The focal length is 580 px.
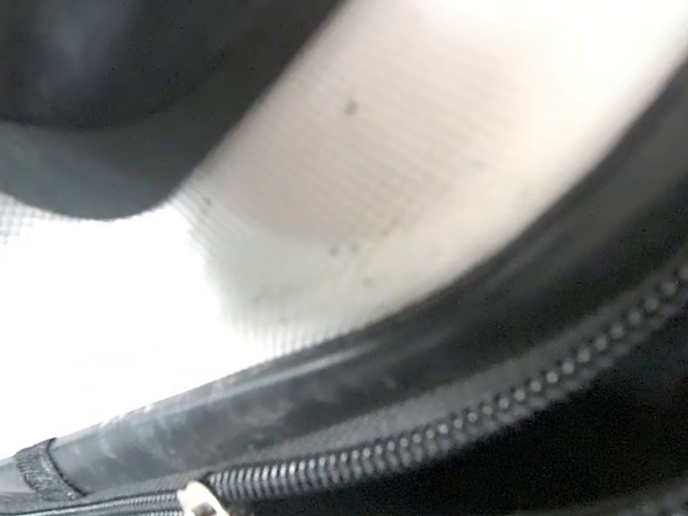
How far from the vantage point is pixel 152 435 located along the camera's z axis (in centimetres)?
9.9

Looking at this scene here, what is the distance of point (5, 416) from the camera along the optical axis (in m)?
0.13

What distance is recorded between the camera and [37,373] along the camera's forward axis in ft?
0.37

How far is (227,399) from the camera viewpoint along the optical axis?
0.09 m

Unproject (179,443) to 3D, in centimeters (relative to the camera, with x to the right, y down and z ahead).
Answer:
(-2.9, 3.0, 9.8)

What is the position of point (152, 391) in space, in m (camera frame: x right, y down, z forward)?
(-0.034, 0.022, 0.100)

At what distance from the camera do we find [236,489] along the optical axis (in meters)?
0.10

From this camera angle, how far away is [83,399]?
11.0 cm

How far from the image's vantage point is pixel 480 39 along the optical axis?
0.182ft

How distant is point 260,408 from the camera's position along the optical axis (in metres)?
0.09

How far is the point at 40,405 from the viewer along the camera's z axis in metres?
0.12
